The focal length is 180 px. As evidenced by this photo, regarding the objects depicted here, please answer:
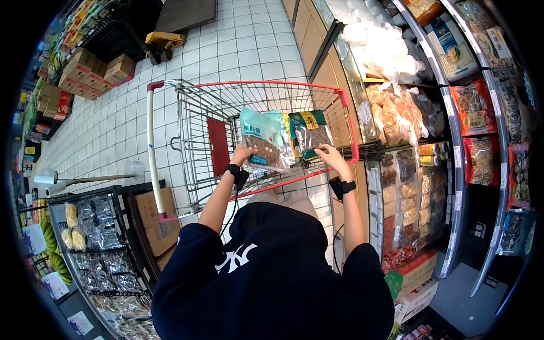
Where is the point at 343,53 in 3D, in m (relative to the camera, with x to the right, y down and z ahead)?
(0.353, -0.598, 0.724)

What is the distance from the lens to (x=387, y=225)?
2.389 feet

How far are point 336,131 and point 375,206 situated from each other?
44.6cm

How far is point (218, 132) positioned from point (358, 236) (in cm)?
71.9

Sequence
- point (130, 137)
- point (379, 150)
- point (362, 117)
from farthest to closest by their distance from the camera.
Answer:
point (130, 137) > point (362, 117) > point (379, 150)

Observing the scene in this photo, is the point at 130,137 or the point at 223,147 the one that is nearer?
the point at 223,147

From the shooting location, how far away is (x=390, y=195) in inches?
28.70

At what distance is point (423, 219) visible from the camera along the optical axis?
73.9cm

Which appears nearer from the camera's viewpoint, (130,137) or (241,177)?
(241,177)

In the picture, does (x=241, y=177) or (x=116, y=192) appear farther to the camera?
(x=116, y=192)

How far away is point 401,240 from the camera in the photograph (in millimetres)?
735

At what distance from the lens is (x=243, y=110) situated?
0.736 m

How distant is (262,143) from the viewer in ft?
2.386

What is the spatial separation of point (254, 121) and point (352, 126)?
0.441m

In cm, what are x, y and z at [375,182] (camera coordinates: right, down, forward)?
(46.3, 6.9, 72.0)

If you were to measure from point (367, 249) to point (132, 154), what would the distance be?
6.873ft

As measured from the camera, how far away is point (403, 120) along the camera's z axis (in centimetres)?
62.2

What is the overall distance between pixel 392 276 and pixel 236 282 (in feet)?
3.482

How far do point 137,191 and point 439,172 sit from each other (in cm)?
204.0

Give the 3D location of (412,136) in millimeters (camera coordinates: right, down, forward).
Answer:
(666, -151, 648)

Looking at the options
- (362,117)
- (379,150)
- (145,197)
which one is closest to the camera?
(379,150)

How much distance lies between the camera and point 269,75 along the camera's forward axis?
150.6 cm

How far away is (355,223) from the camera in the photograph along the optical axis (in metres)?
0.433
